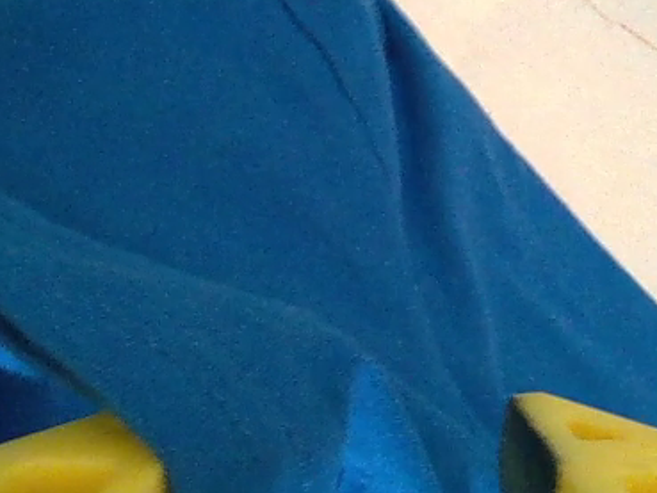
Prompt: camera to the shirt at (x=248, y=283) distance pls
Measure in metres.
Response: approximately 0.167 metres

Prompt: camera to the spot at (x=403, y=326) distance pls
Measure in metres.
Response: approximately 0.171 metres

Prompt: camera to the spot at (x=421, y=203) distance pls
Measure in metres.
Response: approximately 0.193 metres

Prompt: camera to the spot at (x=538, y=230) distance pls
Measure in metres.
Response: approximately 0.210 metres

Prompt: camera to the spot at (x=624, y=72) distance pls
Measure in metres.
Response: approximately 0.262 metres

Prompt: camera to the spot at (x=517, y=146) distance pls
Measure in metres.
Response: approximately 0.227 metres

